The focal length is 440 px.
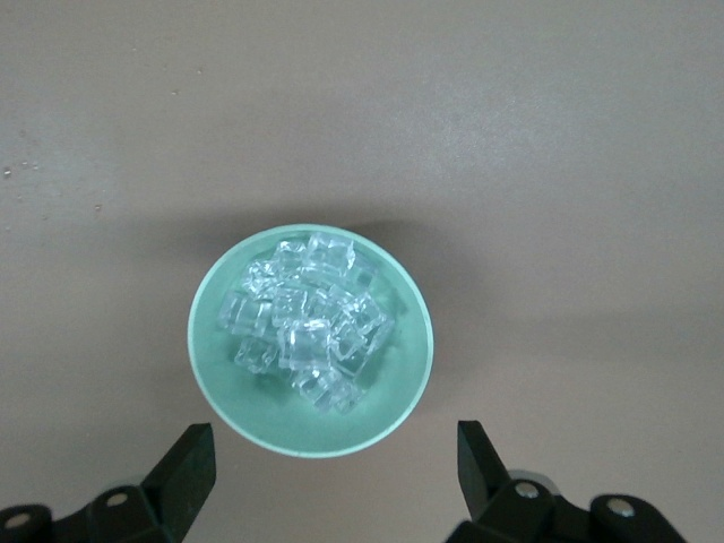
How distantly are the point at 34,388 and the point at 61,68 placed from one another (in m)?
0.219

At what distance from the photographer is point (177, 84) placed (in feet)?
0.863

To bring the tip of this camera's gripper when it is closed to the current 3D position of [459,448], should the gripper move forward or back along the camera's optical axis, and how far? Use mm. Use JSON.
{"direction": "back", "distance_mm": 20}

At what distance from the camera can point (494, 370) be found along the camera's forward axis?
29.3cm

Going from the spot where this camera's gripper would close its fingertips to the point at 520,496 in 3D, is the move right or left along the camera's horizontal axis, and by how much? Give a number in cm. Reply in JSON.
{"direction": "right", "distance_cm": 4.8}

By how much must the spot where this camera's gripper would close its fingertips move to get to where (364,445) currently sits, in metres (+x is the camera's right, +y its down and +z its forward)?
(0.011, 0.037, 0.083)

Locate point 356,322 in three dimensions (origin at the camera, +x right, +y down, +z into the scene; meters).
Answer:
(-0.005, 0.029, 0.259)

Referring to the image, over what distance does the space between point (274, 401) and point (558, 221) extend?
0.209 meters

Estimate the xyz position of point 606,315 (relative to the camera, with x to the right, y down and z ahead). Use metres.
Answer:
(0.157, 0.027, 0.282)

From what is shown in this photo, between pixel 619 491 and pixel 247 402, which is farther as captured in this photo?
pixel 619 491

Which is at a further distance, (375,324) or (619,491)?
(619,491)

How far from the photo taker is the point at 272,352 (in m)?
0.270

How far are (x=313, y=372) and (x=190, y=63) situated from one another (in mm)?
200

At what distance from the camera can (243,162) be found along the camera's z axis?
271 millimetres

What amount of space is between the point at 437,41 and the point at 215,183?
158mm

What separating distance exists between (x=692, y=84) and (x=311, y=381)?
0.284m

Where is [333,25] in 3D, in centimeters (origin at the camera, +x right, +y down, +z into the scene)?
(-1.8, -14.4, 25.2)

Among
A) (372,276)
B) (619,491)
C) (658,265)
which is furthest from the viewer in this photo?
(619,491)

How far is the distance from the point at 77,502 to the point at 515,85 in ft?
1.396

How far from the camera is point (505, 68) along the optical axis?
0.253 metres

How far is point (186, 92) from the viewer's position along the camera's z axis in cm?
26.4

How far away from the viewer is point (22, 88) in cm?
26.7

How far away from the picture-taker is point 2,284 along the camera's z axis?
0.295 metres

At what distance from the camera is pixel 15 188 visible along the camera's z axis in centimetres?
28.1

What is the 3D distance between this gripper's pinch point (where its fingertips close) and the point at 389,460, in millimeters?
168

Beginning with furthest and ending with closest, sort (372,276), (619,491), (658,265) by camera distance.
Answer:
(619,491) > (658,265) > (372,276)

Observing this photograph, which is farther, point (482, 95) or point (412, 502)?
point (412, 502)
